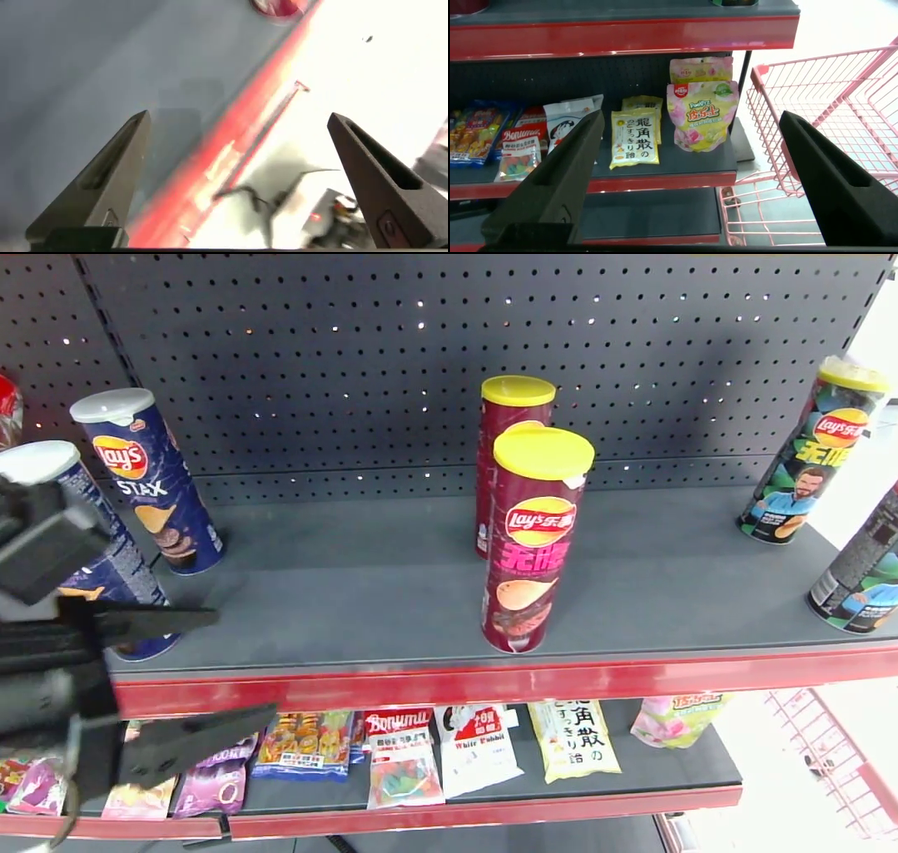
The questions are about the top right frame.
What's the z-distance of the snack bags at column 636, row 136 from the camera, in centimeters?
64.5 centimeters.
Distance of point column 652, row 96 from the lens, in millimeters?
743 millimeters.
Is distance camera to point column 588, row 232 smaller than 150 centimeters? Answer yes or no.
Yes.
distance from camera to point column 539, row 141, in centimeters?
62.6 centimeters.
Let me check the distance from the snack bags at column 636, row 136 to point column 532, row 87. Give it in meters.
0.386 meters.
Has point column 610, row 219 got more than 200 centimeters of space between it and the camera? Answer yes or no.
No.
